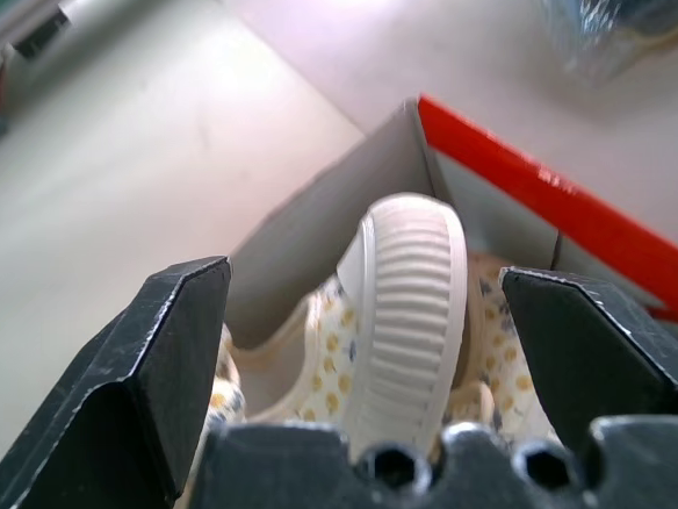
How far does the camera sit from the spot at pixel (434, 361) (centimeters)? Reply in plain English.
Answer: As far as I can tell, the spot at pixel (434, 361) is 12.4cm from the camera.
How much distance lies between the spot at pixel (418, 116) and the spot at pixel (434, 361), point to point (centimeters)? Reply in plain English.
Answer: The spot at pixel (434, 361) lies at a distance from the spot at pixel (418, 116) of about 10.5cm.
Say the depth of the spot at pixel (152, 308). Answer in centimeters. Reply in plain English.
Answer: The range from the camera to the spot at pixel (152, 308) is 6.9cm.
